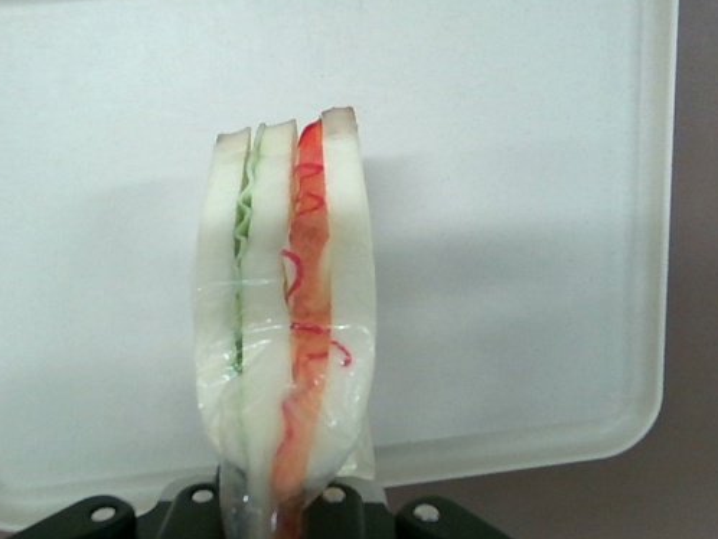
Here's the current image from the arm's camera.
**Can you tell me whether the sandwich @ (286, 337) or the cream tray @ (541, 177) is closer to the camera?**
the sandwich

**How far is point (648, 95) from where the picture was taken? Give it in centimeters.**
28.6 cm

**Report the depth value at point (330, 395). Give it in centimeters.**
12.3 cm

**Estimate depth: point (529, 42). Give it in centimeters.**
27.3 cm

**Kindly provide the distance between the cream tray @ (541, 177) and point (72, 324). Give it in centimeters.**
24.8 cm

**Let me check the distance from the sandwich @ (286, 337) to point (330, 395). Give it in centimeters.**
1.7 cm

**Please determine how far apart point (522, 310) and point (648, 95) are. Give it in centimeters.**
12.3 cm

**Can you see whether point (423, 226) or point (315, 283) is farther from the camera?**
point (423, 226)

